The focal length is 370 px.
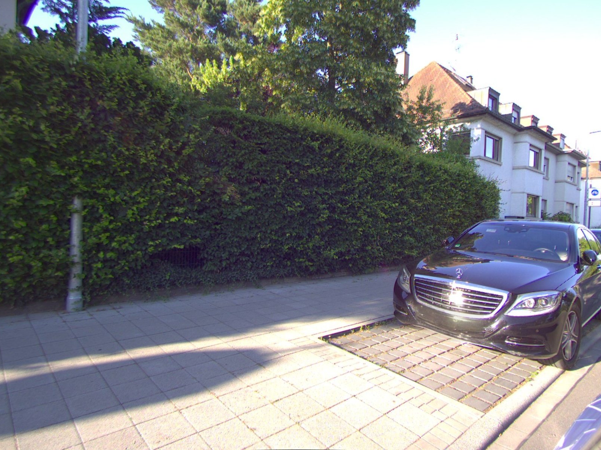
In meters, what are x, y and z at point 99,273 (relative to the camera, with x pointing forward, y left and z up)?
(4.82, 2.60, -0.60)

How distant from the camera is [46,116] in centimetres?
431

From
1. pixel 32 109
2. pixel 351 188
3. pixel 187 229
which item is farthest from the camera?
pixel 351 188

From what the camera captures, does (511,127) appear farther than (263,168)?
Yes

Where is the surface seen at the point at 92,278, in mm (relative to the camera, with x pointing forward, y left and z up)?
(4812, 2676, -659)

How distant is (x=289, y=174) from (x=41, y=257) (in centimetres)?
385

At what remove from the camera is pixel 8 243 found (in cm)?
427

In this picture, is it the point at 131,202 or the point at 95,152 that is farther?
the point at 131,202

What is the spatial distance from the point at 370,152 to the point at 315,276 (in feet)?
9.06

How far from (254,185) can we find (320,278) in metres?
2.42

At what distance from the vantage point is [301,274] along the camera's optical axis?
7.45 metres

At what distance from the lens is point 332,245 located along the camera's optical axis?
7.65m

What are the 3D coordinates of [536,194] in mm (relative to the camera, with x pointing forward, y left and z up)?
(24284, -15391, 1951)

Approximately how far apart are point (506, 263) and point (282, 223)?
145 inches

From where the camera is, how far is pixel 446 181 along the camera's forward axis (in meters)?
10.5

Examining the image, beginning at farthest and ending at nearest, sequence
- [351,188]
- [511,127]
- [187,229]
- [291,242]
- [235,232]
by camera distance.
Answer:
[511,127] → [351,188] → [291,242] → [235,232] → [187,229]

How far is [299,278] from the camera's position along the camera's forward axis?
7.43 m

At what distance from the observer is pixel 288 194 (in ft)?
22.2

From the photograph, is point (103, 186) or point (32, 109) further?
point (103, 186)

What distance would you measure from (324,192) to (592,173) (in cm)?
4807

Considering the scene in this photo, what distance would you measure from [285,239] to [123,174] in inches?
117

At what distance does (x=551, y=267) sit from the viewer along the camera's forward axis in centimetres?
413

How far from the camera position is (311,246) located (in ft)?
23.7
